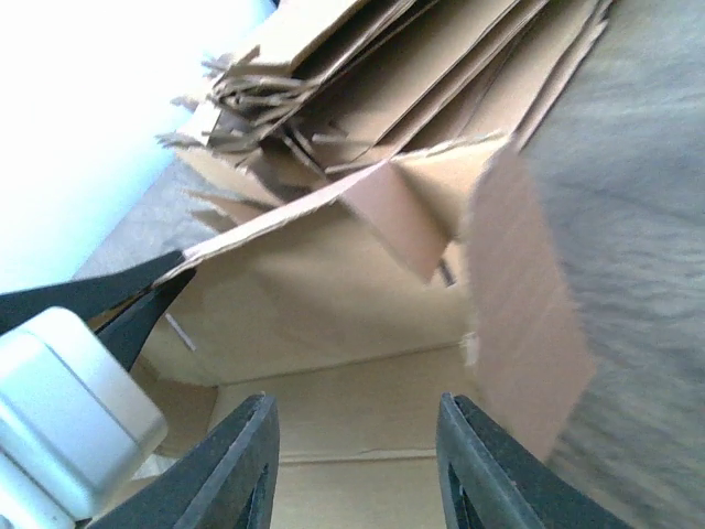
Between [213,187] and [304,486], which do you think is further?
[213,187]

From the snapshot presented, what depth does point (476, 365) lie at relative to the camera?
10.7 centimetres

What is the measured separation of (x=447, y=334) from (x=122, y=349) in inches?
5.38

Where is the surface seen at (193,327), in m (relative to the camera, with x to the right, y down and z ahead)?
(-0.092, 0.037, 0.250)

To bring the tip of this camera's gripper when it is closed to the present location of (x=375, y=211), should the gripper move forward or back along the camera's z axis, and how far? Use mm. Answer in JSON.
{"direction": "forward", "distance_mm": 42}

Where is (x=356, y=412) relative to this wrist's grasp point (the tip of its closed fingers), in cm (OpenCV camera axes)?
(0.1, 3.8, 11.5)

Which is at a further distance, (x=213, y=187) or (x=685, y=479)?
(x=213, y=187)

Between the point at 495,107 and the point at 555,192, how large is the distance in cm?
8.0

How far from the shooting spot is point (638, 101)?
216 millimetres

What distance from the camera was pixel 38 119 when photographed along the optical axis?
0.592 m

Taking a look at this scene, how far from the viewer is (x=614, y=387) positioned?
0.153 meters

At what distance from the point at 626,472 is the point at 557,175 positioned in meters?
0.141

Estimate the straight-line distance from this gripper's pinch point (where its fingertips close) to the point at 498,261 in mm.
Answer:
55

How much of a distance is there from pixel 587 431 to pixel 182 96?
546 millimetres

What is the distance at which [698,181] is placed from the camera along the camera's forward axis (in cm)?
17.6

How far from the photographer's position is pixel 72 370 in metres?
0.090

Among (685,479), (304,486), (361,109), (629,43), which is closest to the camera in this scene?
(685,479)

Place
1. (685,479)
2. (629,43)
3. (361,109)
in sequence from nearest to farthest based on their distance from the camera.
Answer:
(685,479)
(629,43)
(361,109)

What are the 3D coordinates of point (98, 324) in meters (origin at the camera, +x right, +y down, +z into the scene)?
(-0.096, 0.023, 0.163)

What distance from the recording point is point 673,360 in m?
0.147

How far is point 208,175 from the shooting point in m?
0.394

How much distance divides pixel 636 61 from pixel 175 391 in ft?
1.085

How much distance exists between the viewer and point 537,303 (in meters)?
0.126

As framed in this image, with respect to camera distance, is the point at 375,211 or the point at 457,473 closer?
the point at 457,473

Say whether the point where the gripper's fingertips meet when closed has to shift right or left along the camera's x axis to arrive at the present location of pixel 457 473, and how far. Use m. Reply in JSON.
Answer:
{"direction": "right", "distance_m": 0.019}

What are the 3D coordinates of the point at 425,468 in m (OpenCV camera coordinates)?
(0.031, 0.084, 0.175)

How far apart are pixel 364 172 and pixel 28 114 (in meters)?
0.648
